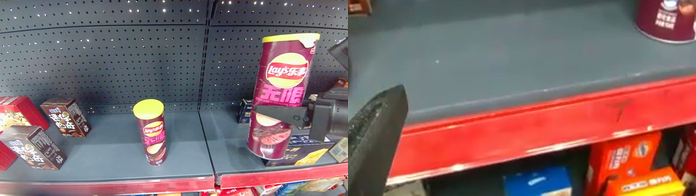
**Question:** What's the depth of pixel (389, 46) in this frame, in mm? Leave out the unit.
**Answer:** 348

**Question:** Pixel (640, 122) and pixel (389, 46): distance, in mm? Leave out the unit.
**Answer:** 229

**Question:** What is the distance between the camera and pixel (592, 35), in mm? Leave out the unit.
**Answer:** 367

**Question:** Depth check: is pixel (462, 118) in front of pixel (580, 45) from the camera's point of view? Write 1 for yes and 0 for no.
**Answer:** 1

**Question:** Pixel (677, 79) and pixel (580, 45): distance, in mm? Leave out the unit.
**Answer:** 89

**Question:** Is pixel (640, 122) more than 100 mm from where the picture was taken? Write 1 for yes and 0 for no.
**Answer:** 1

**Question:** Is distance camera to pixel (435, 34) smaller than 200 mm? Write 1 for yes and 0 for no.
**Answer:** 0

